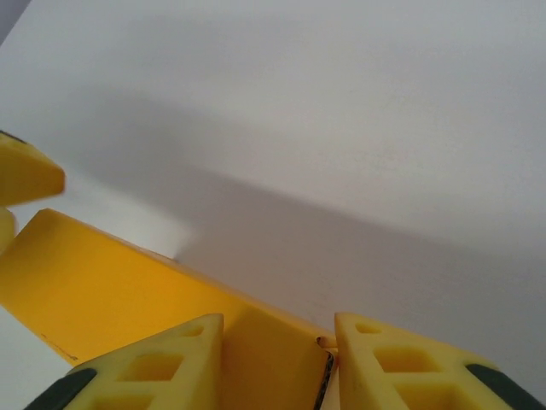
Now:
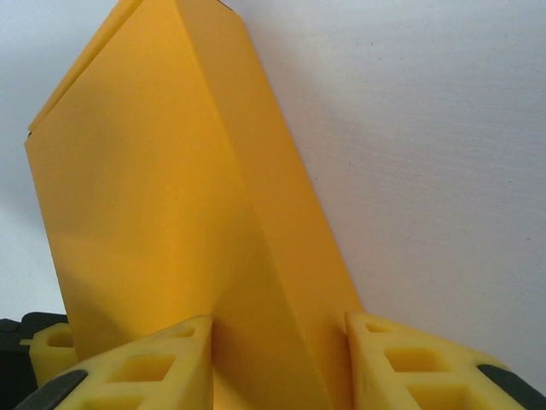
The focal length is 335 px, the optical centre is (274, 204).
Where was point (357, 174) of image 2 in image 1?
[426, 172]
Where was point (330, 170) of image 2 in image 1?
[409, 168]
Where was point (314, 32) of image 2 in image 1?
[406, 101]
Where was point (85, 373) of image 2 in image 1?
on the gripper
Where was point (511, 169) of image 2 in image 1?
[507, 175]
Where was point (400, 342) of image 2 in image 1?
on the gripper
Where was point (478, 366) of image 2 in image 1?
on the gripper
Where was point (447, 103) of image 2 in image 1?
[477, 144]
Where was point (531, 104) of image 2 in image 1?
[516, 149]
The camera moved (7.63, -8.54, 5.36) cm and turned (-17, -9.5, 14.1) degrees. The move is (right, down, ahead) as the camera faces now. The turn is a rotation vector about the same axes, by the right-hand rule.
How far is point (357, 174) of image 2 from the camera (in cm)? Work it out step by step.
In image 1: (426, 172)
Lens distortion: small
Without the rotation = (426, 172) rotated by (17, 9.5, -14.1) degrees = (490, 4)
Disparity in y = 4 - 174 = -170 px
Pixels from centre = 4 - 204 = -200 px
Depth = (focal length * move down - pixels from centre * move ahead) / disparity = (335 * (-8.54) - (-200) * 5.36) / (-170) = (-2860.9 - (-1072)) / (-170) = -1788.9 / (-170) = 10.5 cm
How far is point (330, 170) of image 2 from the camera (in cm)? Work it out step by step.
In image 1: (409, 168)
Lens distortion: small
Without the rotation = (409, 168) rotated by (17, 9.5, -14.1) degrees = (467, 6)
Disparity in y = 6 - 170 = -164 px
Pixels from centre = 6 - 204 = -198 px
Depth = (focal length * move down - pixels from centre * move ahead) / disparity = (335 * (-8.54) - (-198) * 5.36) / (-164) = (-2860.9 - (-1061.28)) / (-164) = -1799.62 / (-164) = 11.0 cm
